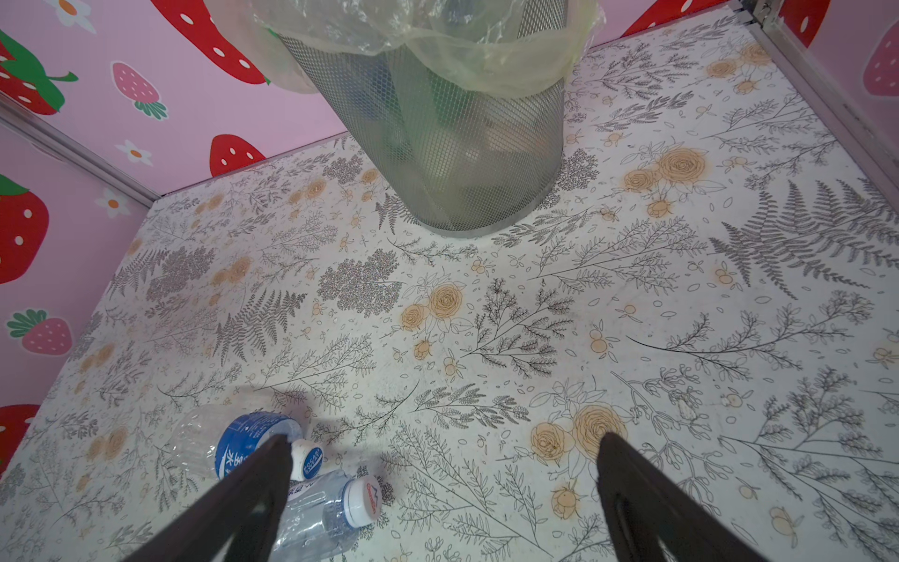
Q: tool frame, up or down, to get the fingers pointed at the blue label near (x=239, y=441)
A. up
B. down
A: B
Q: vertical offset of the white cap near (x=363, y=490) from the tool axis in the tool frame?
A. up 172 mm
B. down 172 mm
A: B
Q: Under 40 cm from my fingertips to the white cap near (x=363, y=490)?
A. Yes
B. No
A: A
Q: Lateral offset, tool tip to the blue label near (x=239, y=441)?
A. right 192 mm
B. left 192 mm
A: B
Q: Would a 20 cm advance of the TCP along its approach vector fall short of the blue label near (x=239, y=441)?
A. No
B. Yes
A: A
